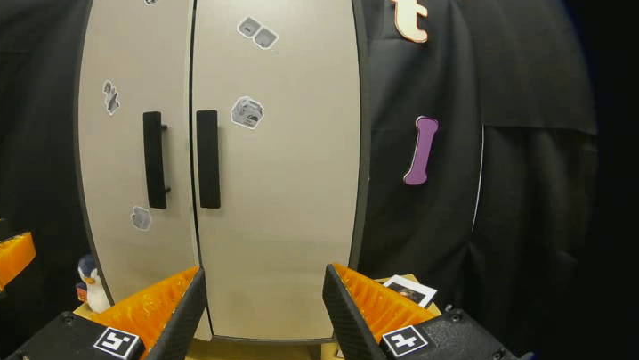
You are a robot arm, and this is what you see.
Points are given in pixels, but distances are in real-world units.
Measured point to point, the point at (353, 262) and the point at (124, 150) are 42.8 centimeters apart.
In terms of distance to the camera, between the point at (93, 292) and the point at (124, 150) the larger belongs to the point at (93, 292).
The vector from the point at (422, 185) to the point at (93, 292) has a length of 117.7 centimeters.
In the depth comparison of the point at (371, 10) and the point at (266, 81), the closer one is the point at (266, 81).
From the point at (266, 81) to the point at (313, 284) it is 37.2 centimeters.
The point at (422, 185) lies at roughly 100.6 centimeters from the camera.
